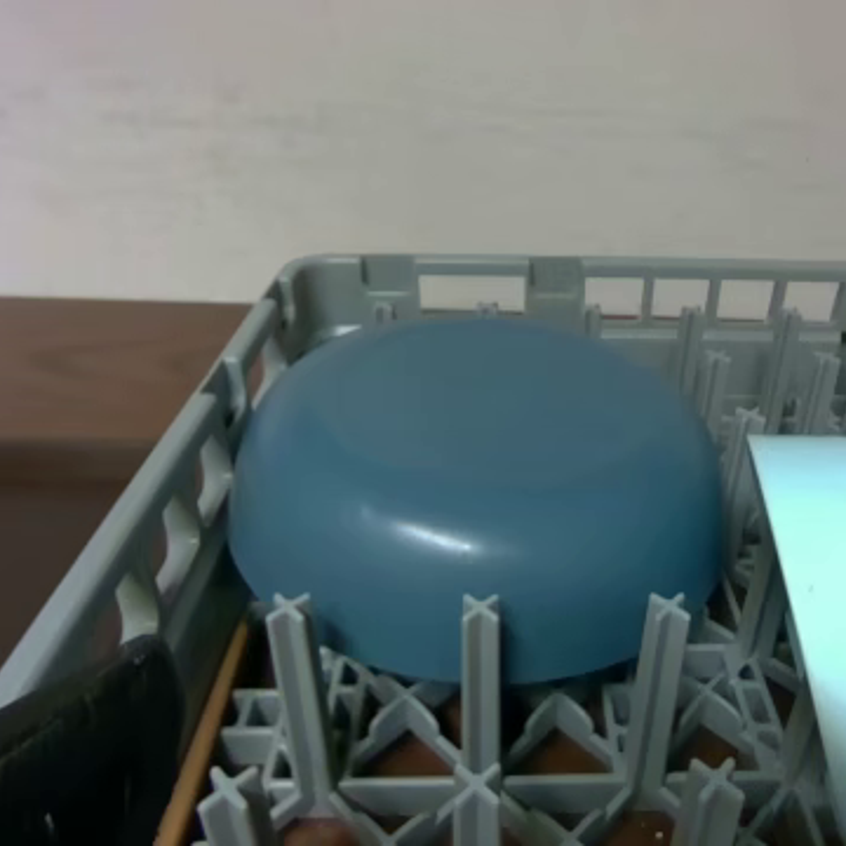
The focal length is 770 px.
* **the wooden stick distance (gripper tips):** 21 centimetres.
